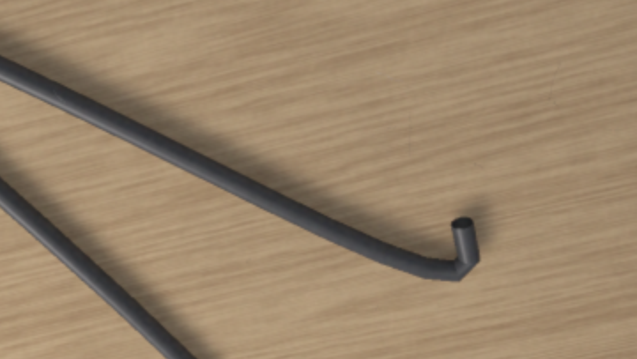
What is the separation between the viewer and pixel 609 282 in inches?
11.19

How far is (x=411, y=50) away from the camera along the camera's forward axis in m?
0.243

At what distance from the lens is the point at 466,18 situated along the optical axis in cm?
24.0

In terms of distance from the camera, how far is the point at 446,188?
0.868 feet

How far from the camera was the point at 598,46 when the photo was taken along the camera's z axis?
0.247m

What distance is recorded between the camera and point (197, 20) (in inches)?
9.21

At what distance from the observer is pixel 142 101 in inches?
9.61
